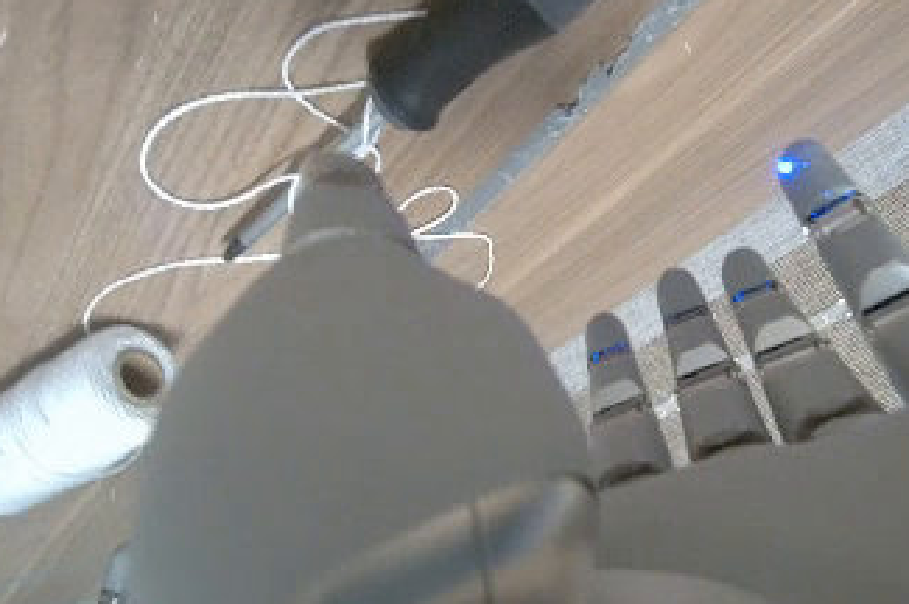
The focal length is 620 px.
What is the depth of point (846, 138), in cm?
42.8
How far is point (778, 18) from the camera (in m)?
0.280
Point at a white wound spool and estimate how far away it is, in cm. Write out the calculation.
Position in the image: (54, 434)
Opposite edges: (30, 373), (94, 478)
Size in the image = sqrt((94 - 30)^2 + (478 - 373)^2) = 123 px
Physical size: about 5.7 cm
Distance = focal length * physical size / size in the image = 620 * 5.7 / 123 = 28.7 cm
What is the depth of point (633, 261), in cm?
47.2
